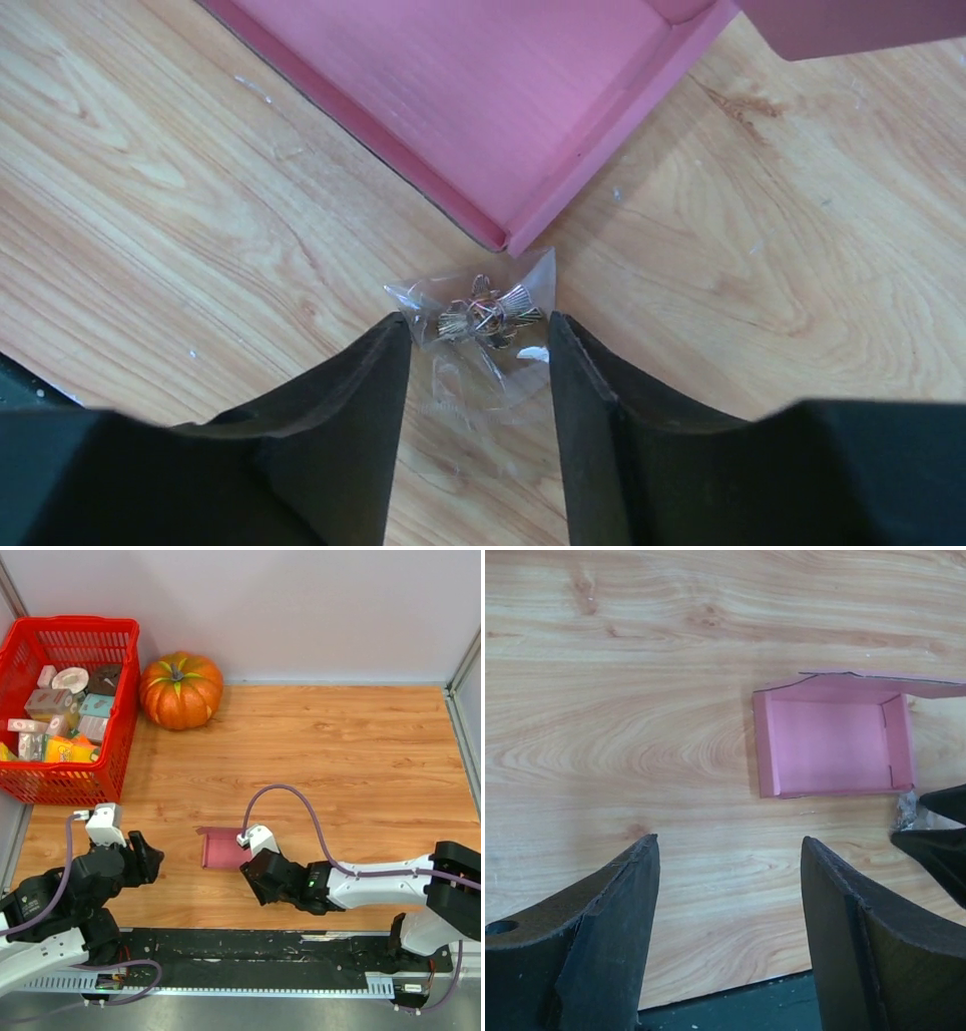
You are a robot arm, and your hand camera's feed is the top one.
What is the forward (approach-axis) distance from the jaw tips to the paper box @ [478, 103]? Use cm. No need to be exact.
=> 5 cm along the approach axis.
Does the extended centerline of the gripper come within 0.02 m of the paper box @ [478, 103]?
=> no
